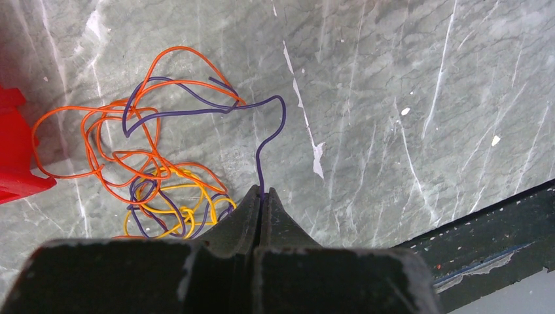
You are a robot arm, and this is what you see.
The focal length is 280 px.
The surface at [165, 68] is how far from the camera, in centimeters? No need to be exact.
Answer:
19 centimeters
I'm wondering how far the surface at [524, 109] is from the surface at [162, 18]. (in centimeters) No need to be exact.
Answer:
32 centimeters
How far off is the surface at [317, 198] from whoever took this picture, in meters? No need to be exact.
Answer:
0.25 meters
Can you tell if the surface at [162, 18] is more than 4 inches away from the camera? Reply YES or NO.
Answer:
YES
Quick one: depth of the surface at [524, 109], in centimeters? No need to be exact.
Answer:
26 centimeters
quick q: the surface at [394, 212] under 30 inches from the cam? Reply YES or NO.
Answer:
YES
